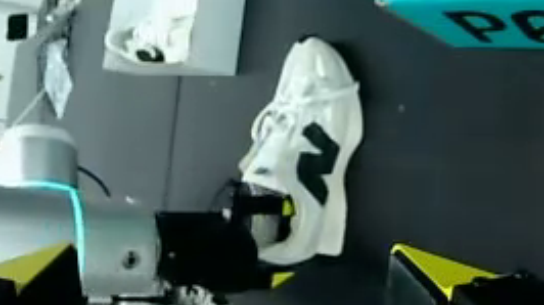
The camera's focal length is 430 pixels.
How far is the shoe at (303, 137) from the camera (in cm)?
52.6
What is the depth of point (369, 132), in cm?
51.6
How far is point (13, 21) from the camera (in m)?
3.138
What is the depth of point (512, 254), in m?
0.351
